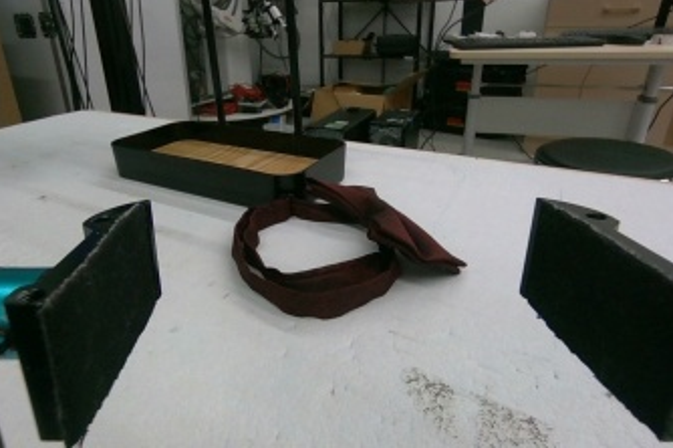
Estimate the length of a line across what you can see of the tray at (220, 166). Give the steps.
True size: about 21.4 cm
Opposite edges: (111, 141), (342, 181)
Apparent size = sqrt((342 - 111)^2 + (181 - 141)^2) = 234 px
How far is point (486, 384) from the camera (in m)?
0.168
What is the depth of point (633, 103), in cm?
156.1
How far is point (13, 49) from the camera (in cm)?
208.4
